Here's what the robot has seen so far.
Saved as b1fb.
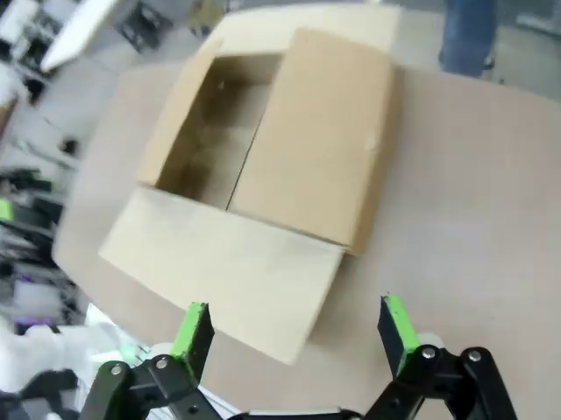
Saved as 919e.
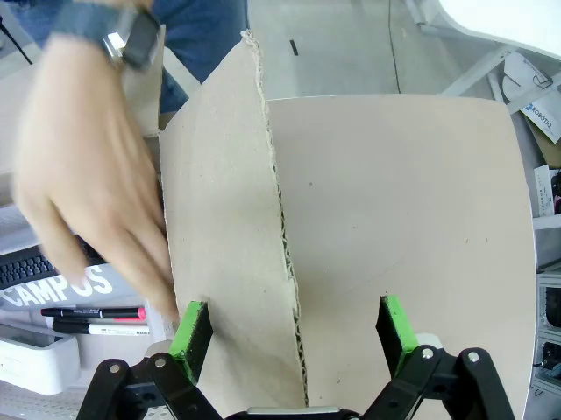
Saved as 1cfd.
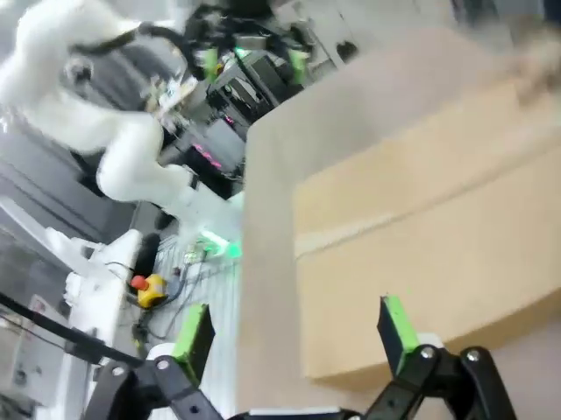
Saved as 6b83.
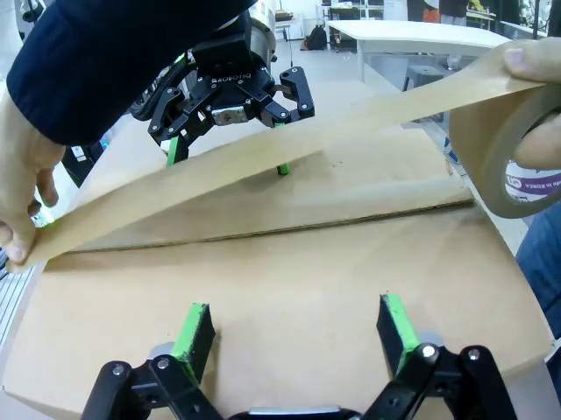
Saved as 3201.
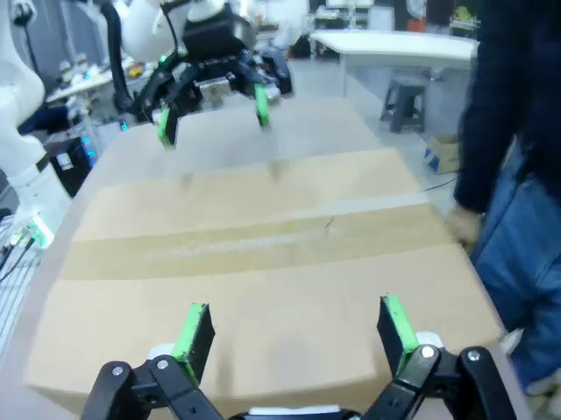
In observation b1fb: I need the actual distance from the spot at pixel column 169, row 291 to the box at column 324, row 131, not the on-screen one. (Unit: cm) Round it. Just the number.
28
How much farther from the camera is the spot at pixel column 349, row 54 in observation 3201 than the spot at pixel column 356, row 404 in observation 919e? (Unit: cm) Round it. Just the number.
93
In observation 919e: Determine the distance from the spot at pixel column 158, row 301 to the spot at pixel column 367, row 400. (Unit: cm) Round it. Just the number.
22
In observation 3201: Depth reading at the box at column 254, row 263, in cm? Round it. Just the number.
22
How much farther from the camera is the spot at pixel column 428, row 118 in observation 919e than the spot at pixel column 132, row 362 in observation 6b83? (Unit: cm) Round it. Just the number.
16
